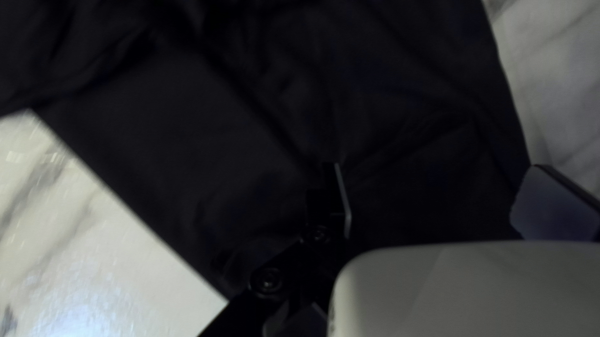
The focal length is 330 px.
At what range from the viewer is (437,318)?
6.4 centimetres

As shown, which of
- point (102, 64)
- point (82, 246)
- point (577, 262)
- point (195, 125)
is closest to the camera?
point (577, 262)

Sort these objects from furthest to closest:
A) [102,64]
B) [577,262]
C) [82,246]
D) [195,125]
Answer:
[82,246] → [195,125] → [102,64] → [577,262]

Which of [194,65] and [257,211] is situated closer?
[194,65]

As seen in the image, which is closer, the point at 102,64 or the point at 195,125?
the point at 102,64

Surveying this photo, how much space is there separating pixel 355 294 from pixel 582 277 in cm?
4.9

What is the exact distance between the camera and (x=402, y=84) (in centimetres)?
20.0

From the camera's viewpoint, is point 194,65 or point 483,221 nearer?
point 194,65

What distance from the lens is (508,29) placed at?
0.643 feet

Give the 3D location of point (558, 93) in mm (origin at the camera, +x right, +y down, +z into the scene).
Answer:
(164, -48, 216)

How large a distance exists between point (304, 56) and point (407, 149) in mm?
91

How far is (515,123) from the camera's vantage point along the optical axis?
0.218 meters

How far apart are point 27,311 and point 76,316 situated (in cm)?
3.5

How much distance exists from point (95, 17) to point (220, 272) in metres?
0.181

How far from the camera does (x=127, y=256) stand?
0.773 ft

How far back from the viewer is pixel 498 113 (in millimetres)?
213

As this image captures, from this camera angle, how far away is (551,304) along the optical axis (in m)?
0.067

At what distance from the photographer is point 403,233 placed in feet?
0.815

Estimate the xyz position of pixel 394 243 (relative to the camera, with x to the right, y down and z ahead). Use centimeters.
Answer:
(7.2, 5.7, 25.2)

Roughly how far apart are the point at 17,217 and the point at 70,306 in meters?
0.084

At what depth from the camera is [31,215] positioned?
0.701 ft

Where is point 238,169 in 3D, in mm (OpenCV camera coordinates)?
(-40, 1, 213)

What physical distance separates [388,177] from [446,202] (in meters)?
0.049
